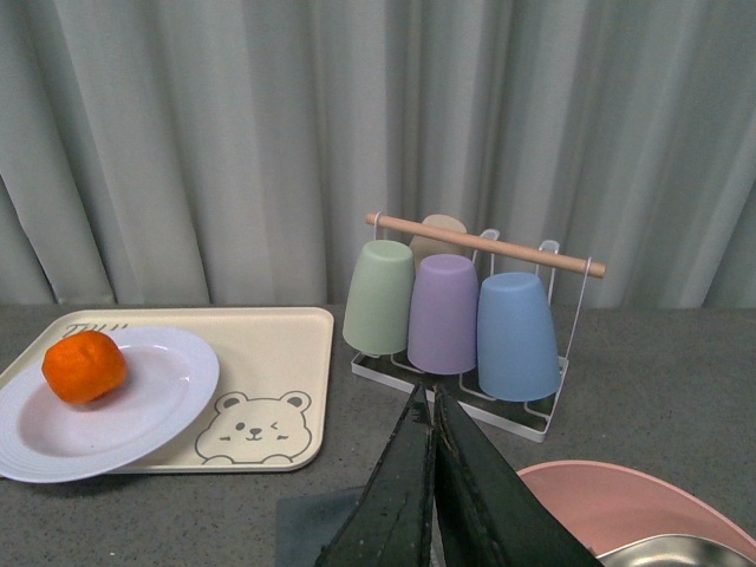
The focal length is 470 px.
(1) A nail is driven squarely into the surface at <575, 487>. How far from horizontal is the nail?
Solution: 6 deg
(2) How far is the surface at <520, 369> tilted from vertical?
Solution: 18 deg
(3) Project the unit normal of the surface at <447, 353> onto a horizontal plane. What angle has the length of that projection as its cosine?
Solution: 13 deg
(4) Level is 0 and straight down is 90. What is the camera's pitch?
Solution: 29 deg
